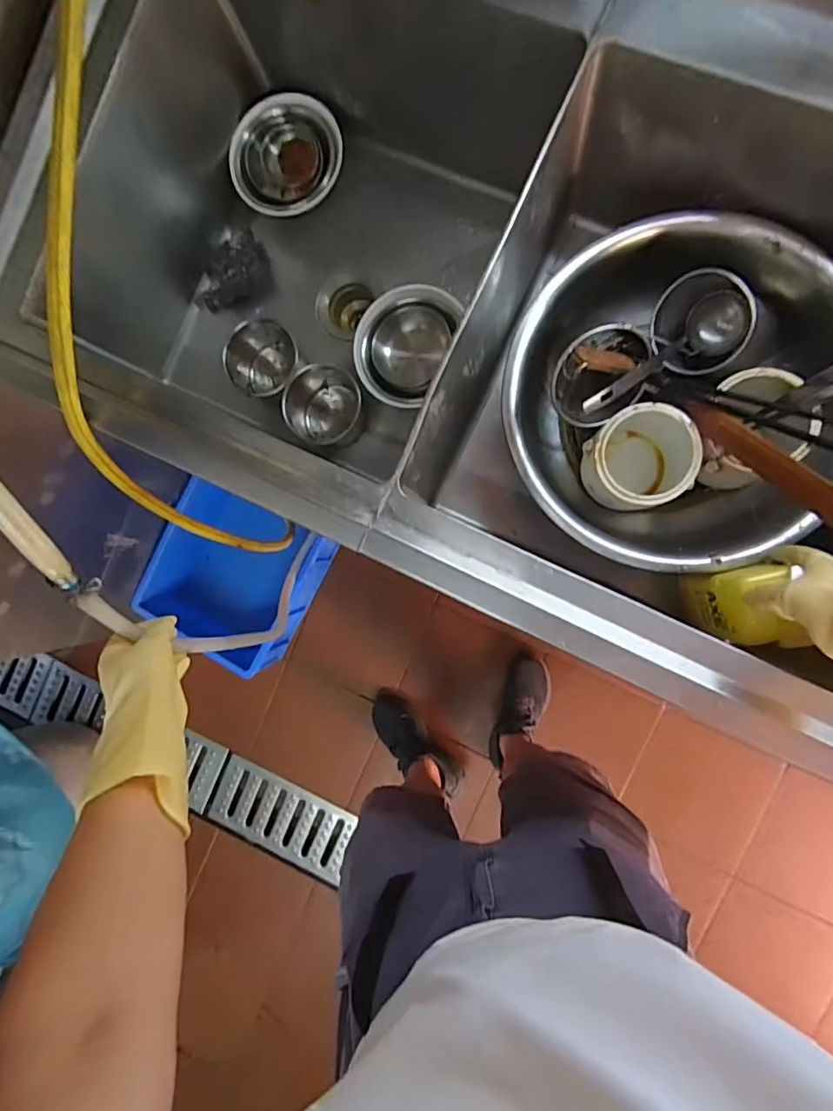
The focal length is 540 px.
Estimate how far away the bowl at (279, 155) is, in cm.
84.5
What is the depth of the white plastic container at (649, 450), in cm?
73.3
